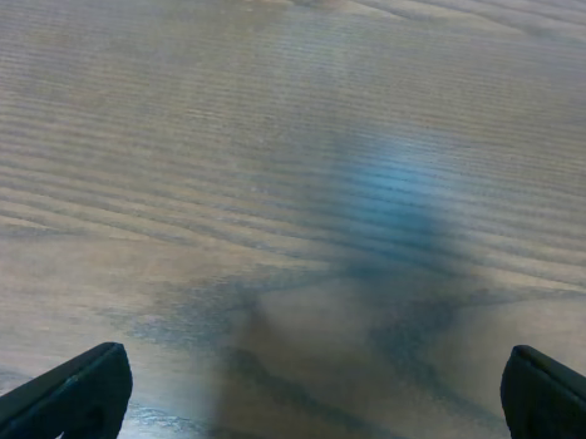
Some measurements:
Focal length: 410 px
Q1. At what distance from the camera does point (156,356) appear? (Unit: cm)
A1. 17.8 cm

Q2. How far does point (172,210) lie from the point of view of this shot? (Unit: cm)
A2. 20.8 cm

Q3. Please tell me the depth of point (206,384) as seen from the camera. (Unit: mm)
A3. 173 mm

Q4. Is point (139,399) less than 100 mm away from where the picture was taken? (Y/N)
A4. N

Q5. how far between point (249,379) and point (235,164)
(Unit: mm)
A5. 108 mm

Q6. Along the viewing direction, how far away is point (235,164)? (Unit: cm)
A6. 22.0 cm

